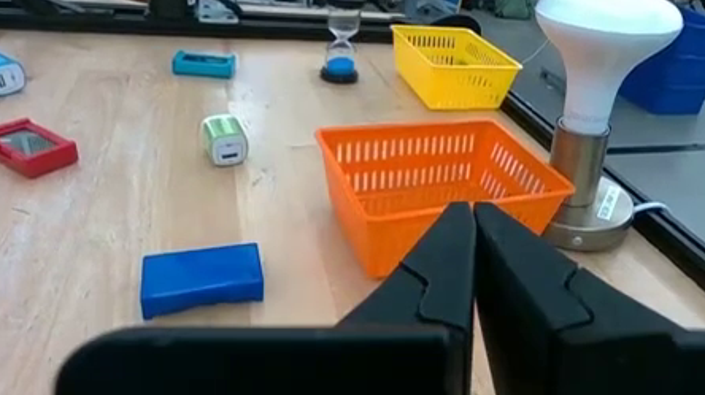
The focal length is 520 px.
### how far ahead of the gripper tips is the orange tray near (405, 168) along its axis
Give it in centimeters. Answer in a sentence.
The axial distance from the jaws to the orange tray near (405, 168) is 26.8 centimetres.

### What's the left-right separation from the fingertips to the orange tray near (405, 168), in centimeters? Answer in a sentence.
In the left-right direction, the orange tray near (405, 168) is displaced from the claw by 2.0 centimetres to the left.

